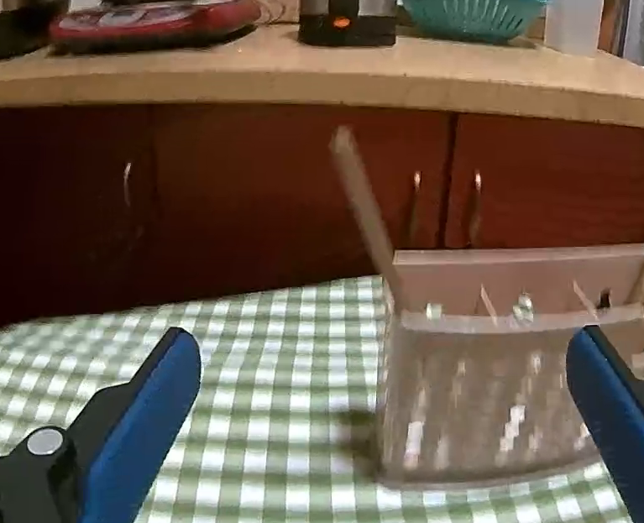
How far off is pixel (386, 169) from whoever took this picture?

around 0.599 m

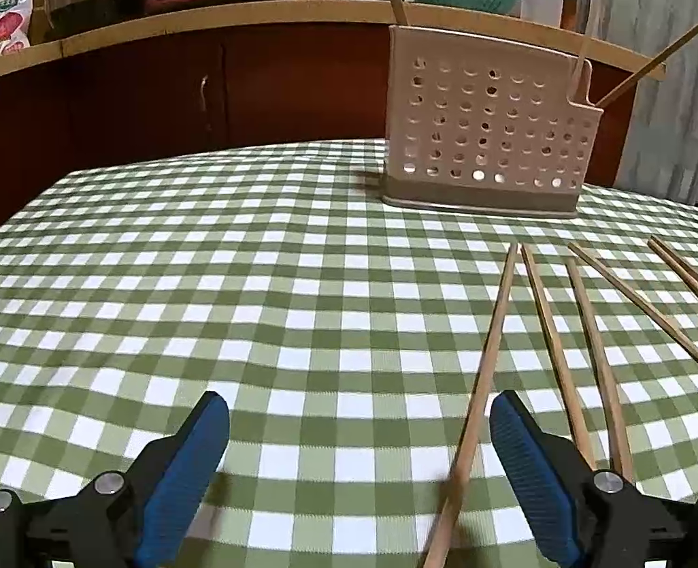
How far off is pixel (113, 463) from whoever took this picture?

around 0.138 m

